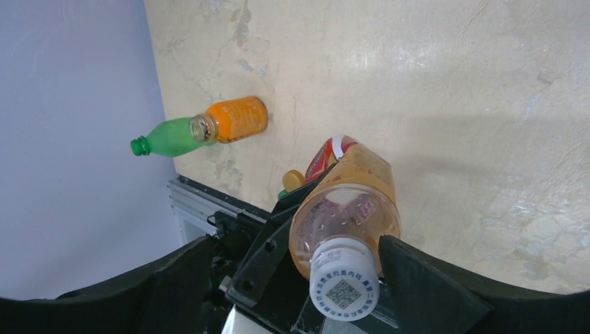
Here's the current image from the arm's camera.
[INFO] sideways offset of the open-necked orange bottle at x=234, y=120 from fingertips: left by 88 mm
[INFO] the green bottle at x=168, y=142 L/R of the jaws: left
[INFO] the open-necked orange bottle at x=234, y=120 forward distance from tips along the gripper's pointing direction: 288 mm
